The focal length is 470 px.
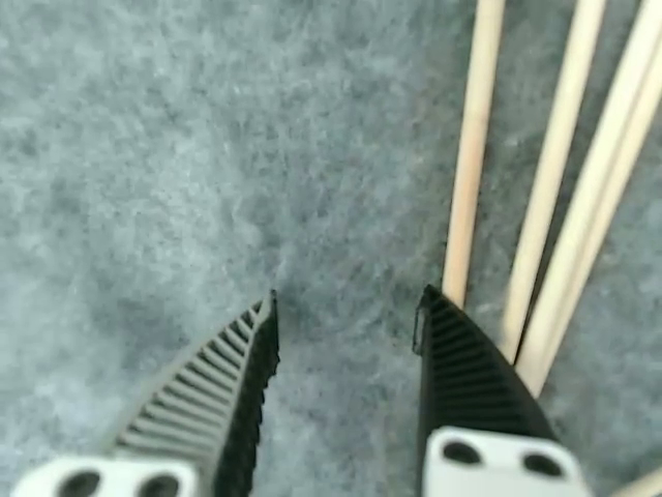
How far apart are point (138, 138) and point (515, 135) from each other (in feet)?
0.33

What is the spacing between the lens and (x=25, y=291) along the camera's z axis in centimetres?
14.3

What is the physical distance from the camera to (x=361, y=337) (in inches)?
5.70

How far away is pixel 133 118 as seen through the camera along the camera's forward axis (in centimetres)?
12.5

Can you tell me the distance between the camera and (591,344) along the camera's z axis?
0.14 m

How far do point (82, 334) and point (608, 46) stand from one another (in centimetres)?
16.9

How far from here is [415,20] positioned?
11.6 centimetres

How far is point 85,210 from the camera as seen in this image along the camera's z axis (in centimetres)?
13.4

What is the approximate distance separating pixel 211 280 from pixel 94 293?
3.6cm

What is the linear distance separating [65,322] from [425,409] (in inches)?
4.52

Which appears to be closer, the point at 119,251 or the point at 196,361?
the point at 196,361

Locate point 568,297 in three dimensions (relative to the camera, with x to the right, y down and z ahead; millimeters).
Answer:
(68, 14, 131)

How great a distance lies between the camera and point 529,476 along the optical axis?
2.74 inches

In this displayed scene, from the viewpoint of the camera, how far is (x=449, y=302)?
0.385 ft

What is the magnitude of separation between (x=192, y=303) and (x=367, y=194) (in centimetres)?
6.2

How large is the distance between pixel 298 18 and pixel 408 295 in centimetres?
8.1

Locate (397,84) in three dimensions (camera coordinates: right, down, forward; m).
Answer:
(0.019, -0.042, 0.121)

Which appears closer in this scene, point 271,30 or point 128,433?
point 128,433

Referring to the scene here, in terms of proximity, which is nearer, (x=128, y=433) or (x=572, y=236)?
(x=128, y=433)

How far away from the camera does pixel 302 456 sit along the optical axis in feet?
0.53

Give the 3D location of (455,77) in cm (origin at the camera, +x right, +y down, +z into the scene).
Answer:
(3.4, -4.3, 12.1)
